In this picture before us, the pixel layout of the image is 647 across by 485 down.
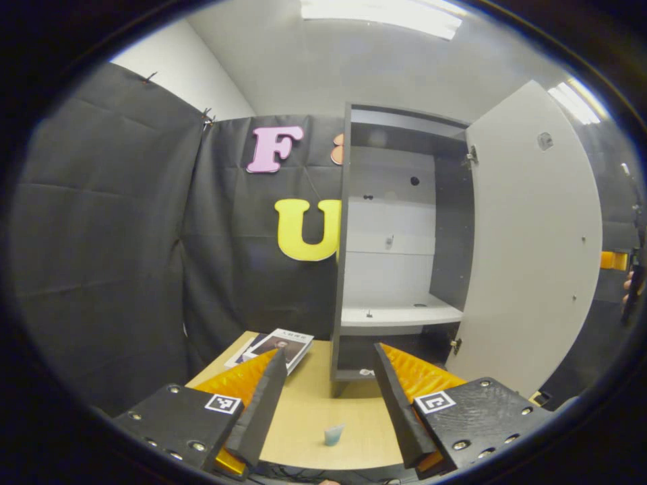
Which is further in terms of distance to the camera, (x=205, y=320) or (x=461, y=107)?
(x=461, y=107)

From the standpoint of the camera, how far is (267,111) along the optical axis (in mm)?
2095

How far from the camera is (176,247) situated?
82.2cm

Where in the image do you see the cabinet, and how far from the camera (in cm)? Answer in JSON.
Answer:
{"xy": [399, 236], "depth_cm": 71.3}

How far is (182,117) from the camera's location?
77.4cm

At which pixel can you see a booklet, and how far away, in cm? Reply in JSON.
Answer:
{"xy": [294, 343], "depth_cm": 66.8}

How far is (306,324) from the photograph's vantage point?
912mm

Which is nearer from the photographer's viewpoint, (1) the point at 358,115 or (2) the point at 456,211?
(1) the point at 358,115

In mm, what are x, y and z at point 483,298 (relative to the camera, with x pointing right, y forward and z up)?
(366, 378, -145)

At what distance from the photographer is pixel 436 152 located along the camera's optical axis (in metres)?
0.64

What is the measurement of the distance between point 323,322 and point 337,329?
19.68 inches

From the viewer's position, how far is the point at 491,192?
1.218 feet

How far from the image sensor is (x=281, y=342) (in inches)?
26.29

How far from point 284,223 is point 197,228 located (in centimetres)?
41.9

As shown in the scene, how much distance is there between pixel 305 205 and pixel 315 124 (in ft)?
1.72

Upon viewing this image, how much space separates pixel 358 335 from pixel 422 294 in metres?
0.29

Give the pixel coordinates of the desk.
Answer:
(309, 411)

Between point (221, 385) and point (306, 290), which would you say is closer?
point (221, 385)

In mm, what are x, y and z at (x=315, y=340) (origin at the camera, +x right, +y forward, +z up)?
(-41, 908, -517)

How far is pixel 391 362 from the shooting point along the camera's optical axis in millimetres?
113
